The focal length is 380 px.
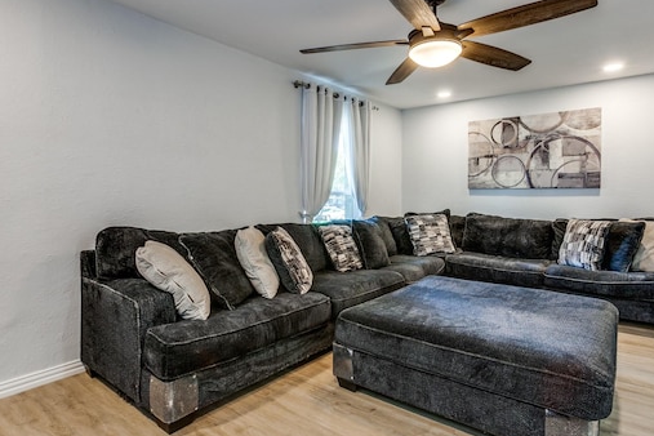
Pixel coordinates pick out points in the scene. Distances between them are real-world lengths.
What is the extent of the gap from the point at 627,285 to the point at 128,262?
3.83m

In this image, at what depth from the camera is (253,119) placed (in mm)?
3613

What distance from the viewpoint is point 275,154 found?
3.82 metres

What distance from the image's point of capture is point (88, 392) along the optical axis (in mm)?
2356

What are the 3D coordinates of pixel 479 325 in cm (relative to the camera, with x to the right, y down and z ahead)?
(79, 55, 195)

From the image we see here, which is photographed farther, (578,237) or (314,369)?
(578,237)

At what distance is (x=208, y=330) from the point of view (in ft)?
6.82

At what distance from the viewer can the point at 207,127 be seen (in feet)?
10.6

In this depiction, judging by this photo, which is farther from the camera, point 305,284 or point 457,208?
point 457,208

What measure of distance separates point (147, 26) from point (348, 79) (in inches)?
79.5

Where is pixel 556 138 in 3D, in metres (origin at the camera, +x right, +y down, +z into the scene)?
(2.67, -0.92, 4.27)

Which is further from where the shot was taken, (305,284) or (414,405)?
(305,284)

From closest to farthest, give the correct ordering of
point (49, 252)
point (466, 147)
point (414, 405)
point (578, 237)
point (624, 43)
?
point (414, 405) → point (49, 252) → point (624, 43) → point (578, 237) → point (466, 147)

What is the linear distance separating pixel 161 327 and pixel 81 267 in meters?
0.85

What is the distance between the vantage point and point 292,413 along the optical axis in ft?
6.86

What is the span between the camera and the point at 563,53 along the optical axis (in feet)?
10.6

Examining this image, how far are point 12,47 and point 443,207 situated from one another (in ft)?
15.2

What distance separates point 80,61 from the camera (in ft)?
8.34

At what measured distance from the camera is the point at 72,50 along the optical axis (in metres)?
2.51

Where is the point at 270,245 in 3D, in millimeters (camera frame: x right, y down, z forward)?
(-399, 196, 2797)

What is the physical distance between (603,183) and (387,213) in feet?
8.54

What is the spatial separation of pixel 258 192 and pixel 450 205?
281 centimetres

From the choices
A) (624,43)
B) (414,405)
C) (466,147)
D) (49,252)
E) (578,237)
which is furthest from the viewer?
(466,147)
